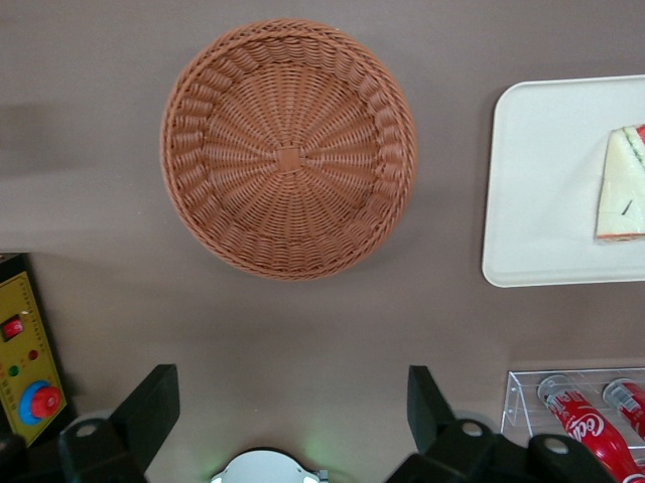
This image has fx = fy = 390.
<question>camera to the basket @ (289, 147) distance pls
In inches, please. Just the number.</question>
<answer>18.8</answer>
<question>Measure how far the basket sits above or below the gripper's centerline in the wrist view. In inches, please. Just the number. Positive means up.</question>
<answer>4.7</answer>
<question>Which way is the basket, left or right of the gripper jaws?</question>
<answer>left</answer>
